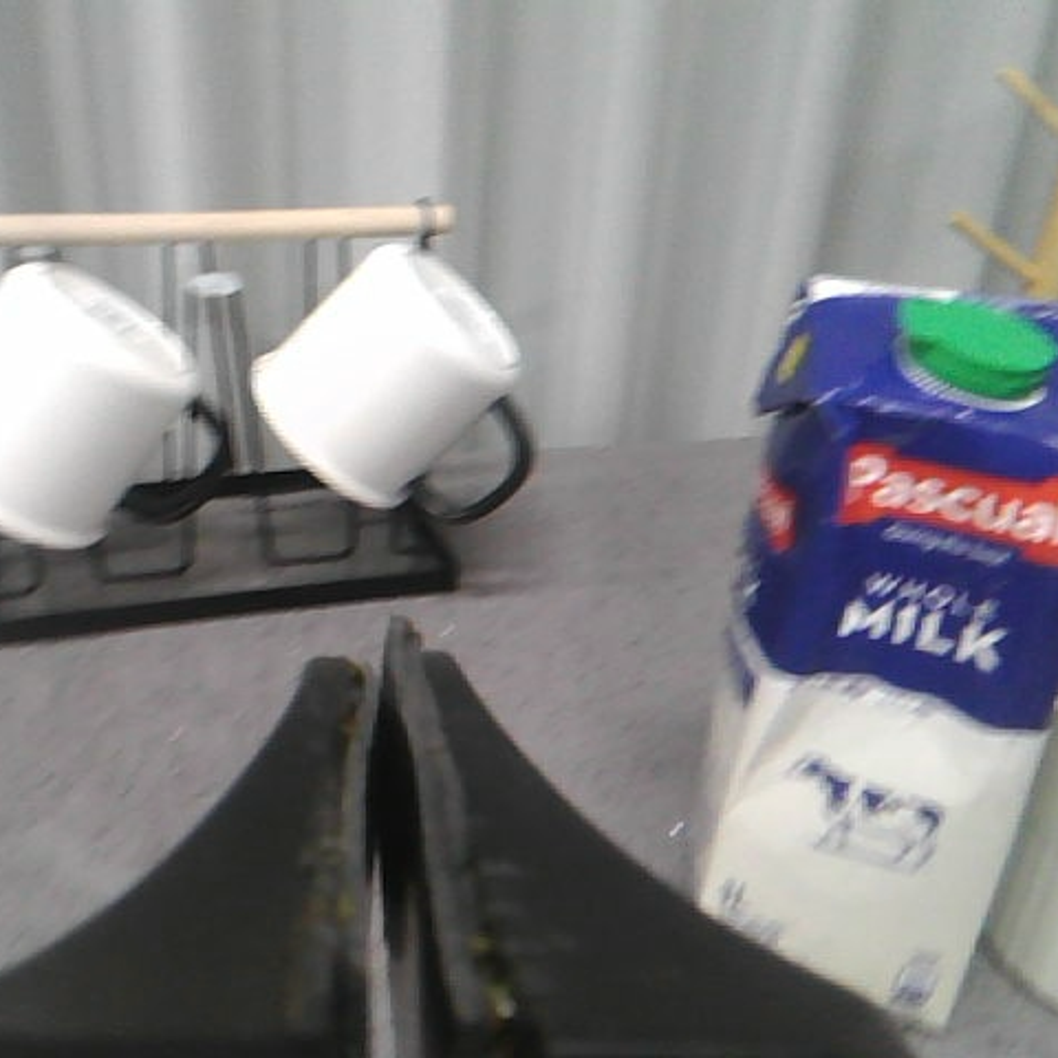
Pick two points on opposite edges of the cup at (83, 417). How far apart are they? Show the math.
Physical span ≈ 11.3 cm
Edge pixels: (0, 529), (157, 319)
Apparent span = √((157 - 0)² + (529 - 319)²) = 262 px
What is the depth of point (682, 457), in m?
0.693
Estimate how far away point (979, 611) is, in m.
0.261
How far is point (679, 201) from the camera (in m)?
0.699
